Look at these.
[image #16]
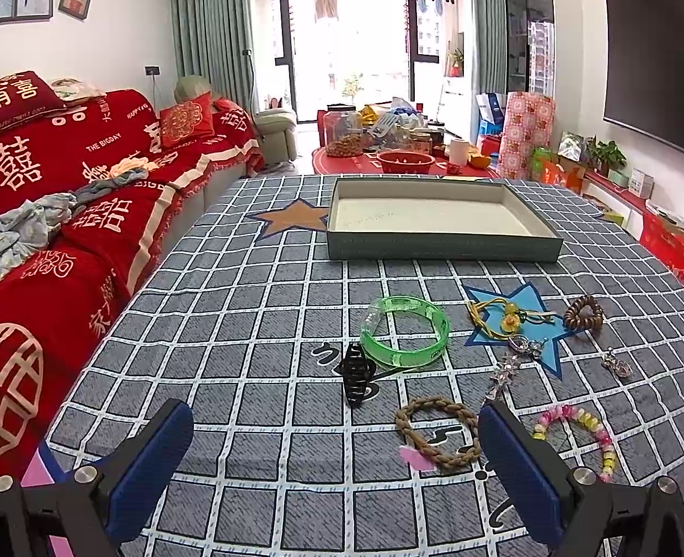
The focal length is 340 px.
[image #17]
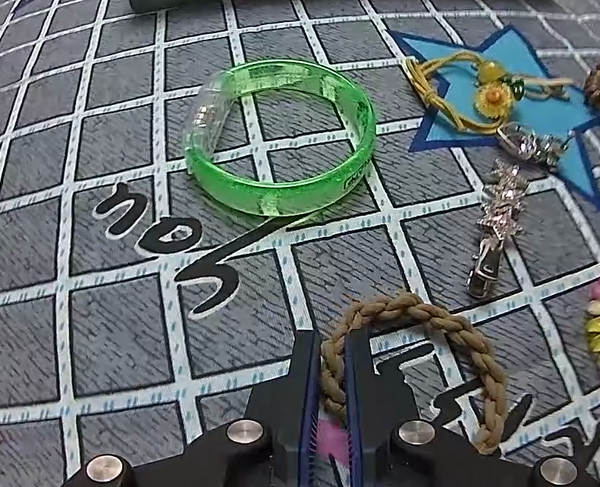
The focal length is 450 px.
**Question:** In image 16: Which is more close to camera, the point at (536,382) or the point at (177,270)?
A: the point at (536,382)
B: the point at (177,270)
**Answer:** A: the point at (536,382)

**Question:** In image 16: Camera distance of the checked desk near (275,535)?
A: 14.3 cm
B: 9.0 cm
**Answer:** A: 14.3 cm

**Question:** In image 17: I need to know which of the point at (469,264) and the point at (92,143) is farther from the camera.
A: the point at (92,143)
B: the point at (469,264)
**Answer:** A: the point at (92,143)

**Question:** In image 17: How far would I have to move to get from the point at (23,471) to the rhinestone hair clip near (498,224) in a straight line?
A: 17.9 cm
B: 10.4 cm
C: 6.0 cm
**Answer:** A: 17.9 cm

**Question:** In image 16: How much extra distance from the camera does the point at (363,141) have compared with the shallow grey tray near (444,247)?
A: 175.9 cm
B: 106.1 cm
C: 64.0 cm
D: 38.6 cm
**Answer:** B: 106.1 cm

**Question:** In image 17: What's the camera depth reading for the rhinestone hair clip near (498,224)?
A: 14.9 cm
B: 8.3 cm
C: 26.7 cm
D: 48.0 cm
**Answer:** A: 14.9 cm

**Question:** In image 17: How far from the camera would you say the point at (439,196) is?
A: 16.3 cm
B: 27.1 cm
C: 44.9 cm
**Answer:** A: 16.3 cm

